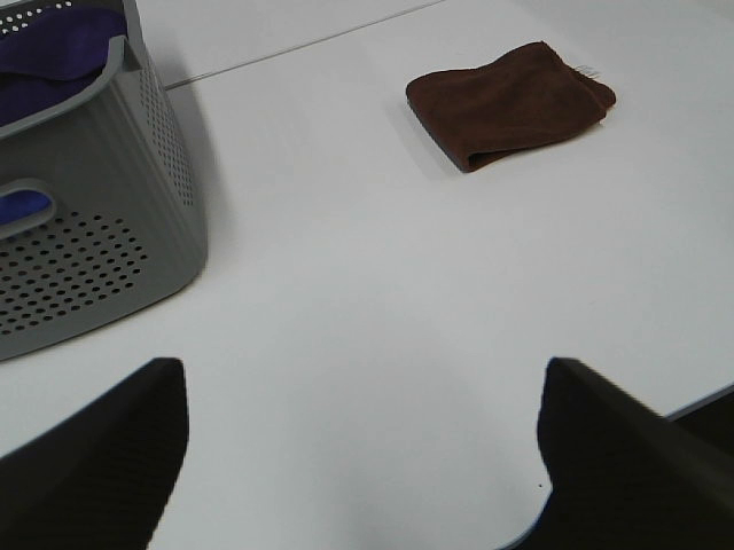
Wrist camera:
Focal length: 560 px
- What depth would a depth sensor at the camera report for the surface at (x=529, y=281)? A rough figure will do. Answer in a sentence.
- From where the picture was taken, the surface at (x=529, y=281) is about 44 cm away.
- Locate the purple towel with one point.
- (x=57, y=41)
